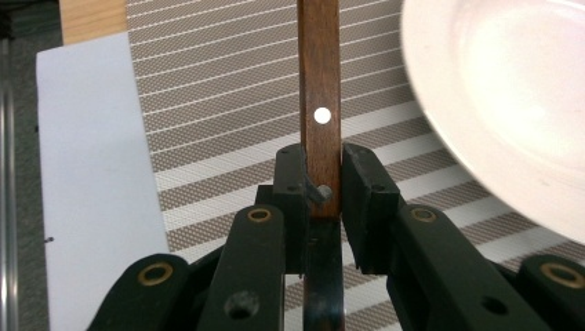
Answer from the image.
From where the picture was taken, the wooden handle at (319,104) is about 94 mm away.
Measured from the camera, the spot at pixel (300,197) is 74 mm away.
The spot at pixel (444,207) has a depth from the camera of 165 mm.
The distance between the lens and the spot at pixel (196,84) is 185 mm.
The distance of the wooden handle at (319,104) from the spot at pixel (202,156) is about 100 mm.
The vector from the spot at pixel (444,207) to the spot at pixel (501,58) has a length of 101 mm.
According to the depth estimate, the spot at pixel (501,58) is 183 mm from the camera.
